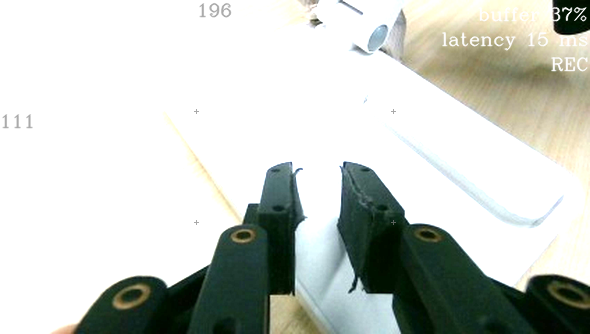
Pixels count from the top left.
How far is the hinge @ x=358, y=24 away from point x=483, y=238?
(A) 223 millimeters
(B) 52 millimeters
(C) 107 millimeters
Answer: C
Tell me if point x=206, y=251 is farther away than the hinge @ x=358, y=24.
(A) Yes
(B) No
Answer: B
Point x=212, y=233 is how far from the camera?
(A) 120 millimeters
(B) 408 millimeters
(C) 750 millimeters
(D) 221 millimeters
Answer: A
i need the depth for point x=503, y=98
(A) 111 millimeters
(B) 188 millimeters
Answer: B
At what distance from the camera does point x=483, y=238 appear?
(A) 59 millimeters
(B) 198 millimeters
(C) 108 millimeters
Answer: C
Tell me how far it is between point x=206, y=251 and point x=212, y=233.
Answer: 8 millimeters
